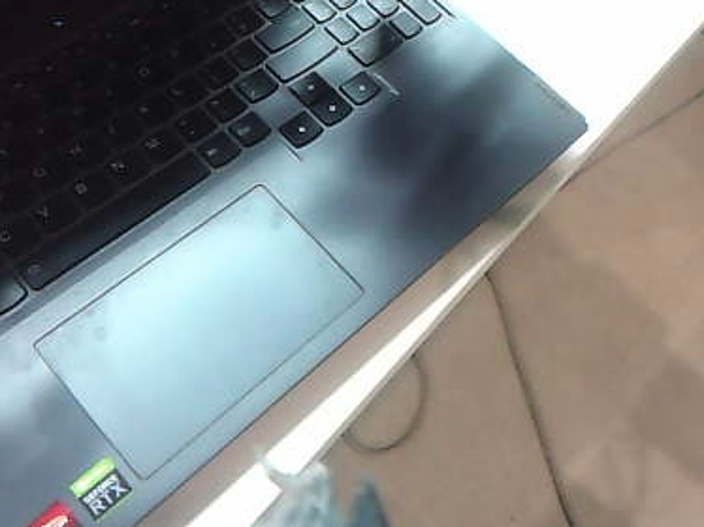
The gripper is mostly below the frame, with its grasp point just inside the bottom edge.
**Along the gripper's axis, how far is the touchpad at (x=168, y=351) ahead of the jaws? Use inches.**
8.6 in

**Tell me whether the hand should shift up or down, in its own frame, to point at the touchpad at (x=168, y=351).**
down

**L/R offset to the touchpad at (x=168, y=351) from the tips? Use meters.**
0.101 m to the left

